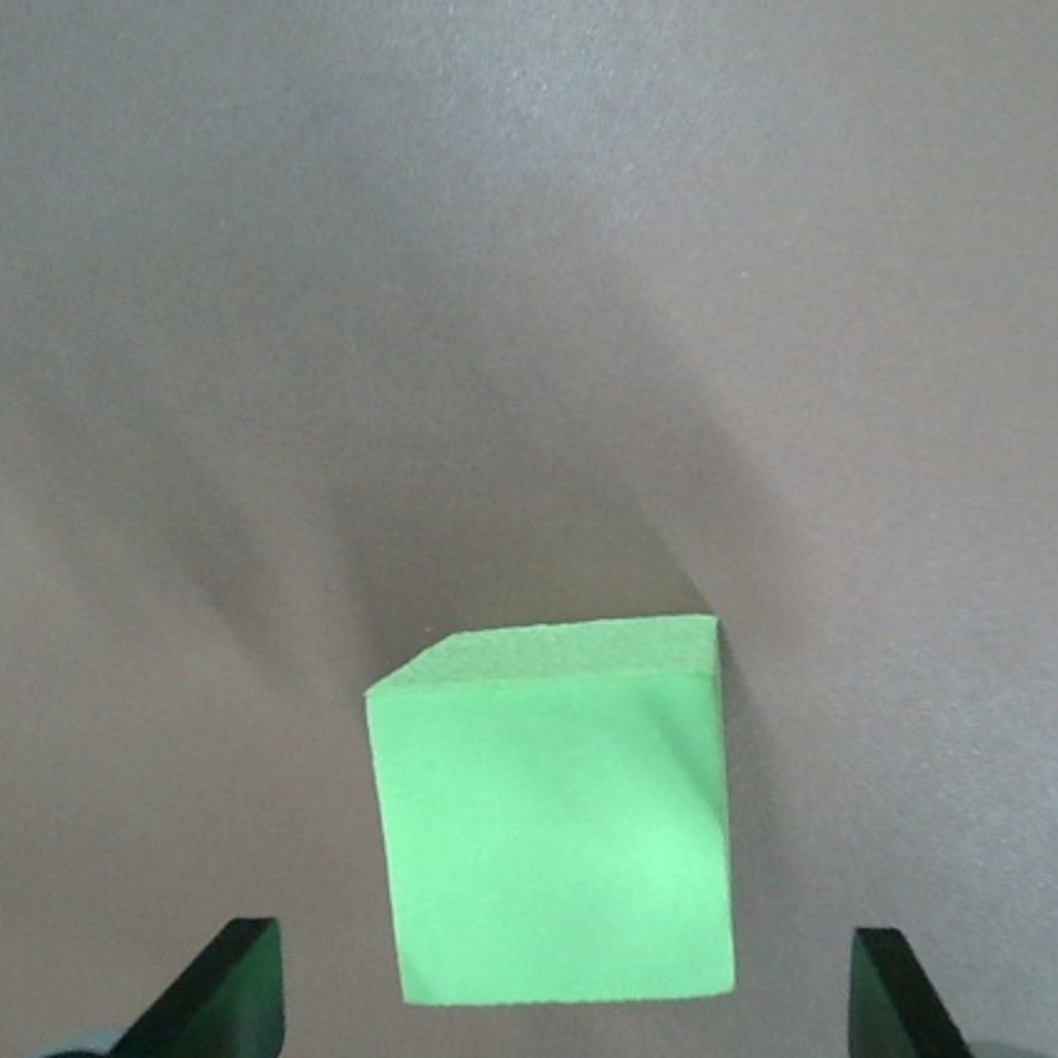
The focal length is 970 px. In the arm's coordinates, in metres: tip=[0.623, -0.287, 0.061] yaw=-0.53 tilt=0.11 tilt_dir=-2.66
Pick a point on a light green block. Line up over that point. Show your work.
Light green block: at (552, 809)
Going straight down, the gripper lands at: (571, 959)
Offset right in the picture ~ -0.002 m
Offset up in the picture ~ 0.028 m
Picture right, in the arm's axes = (cos(yaw), sin(yaw)) = (cos(-0.53), sin(-0.53)) = (0.863, -0.506)
Picture up, in the arm's axes = (-sin(yaw), cos(yaw)) = (0.506, 0.863)
Move = offset right * picture right + offset up * picture up = -0.002 * (0.863, -0.506) + 0.028 * (0.506, 0.863) = (0.012, 0.025) m
Goal = tip + move = (0.623, -0.287) + (0.012, 0.025) = (0.635, -0.262) m
Length of the move = sqrt(0.012**2 + 0.025**2) = 0.028 m
Already lined up (within 0.02 m)? 0.028 >= 0.02, so no
